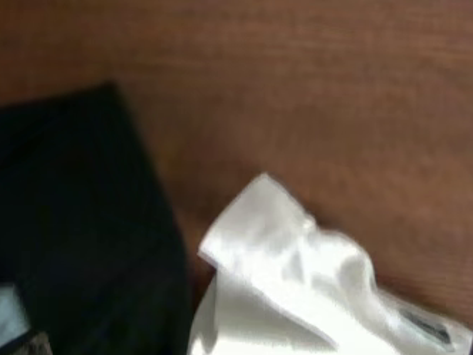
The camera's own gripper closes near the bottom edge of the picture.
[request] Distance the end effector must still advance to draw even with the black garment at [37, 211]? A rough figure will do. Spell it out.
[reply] seven centimetres
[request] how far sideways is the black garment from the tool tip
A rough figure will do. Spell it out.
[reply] eight centimetres left
